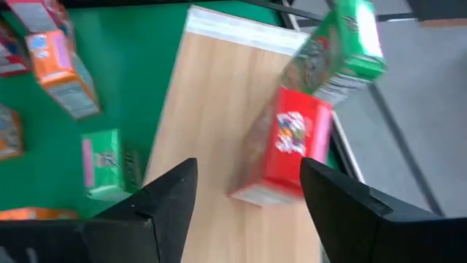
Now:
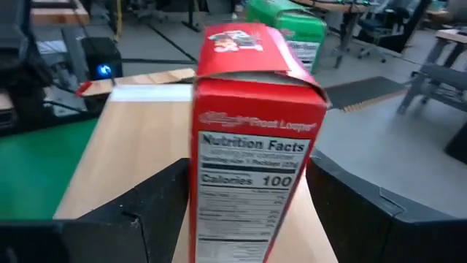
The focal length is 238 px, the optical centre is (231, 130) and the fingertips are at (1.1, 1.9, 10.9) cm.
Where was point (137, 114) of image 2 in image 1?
[207, 54]
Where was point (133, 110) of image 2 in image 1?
[205, 48]
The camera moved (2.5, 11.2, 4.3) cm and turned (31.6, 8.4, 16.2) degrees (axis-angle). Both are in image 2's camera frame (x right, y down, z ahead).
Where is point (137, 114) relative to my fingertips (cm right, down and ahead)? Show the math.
Match in image 1: (207, 54)
Lens distortion: small
Corrected for the turn = (207, 54) rotated by (-31.6, -8.4, -16.2) degrees = (169, 202)
Shift in y = 202 − 114 = 88 px
Pixels from centre = 202 − 130 = 72 px
Depth = (focal length × move down − pixels from centre × move ahead) / shift = (238 × 11.2 − 72 × 4.3) / 88 = (2665.6 − 309.6) / 88 = 2356 / 88 = 26.8 cm
Right of the camera = (x − centre x) × depth / focal length = (137 − 231) × 26.8 / 238 = -10.6 cm
Down from the camera = (y − centre y) × depth / focal length = (114 − 130) × 26.8 / 238 = -1.8 cm
From the fingertips = (right, down, depth) − fingertips = (-10.6, -1.8, 26.8) − (1.1, 1.9, 10.9) = (-11.7, -3.7, 15.9) cm
Between the fingers? no
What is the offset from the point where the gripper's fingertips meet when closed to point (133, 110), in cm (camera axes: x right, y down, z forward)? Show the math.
Match in image 1: (205, 48)
Lens distortion: small
Corrected for the turn = (205, 48) rotated by (-31.6, -8.4, -16.2) degrees = (166, 197)
Shift in y = 197 − 110 = 87 px
Pixels from centre = 197 − 130 = 67 px
Depth = (focal length × move down − pixels from centre × move ahead) / shift = (238 × 11.2 − 67 × 4.3) / 87 = (2665.6 − 288.1) / 87 = 2377.5 / 87 = 27.3 cm
Right of the camera = (x − centre x) × depth / focal length = (133 − 231) × 27.3 / 238 = -11.2 cm
Down from the camera = (y − centre y) × depth / focal length = (110 − 130) × 27.3 / 238 = -2.3 cm
From the fingertips = (right, down, depth) − fingertips = (-11.2, -2.3, 27.3) − (1.1, 1.9, 10.9) = (-12.3, -4.2, 16.4) cm
Between the fingers? no
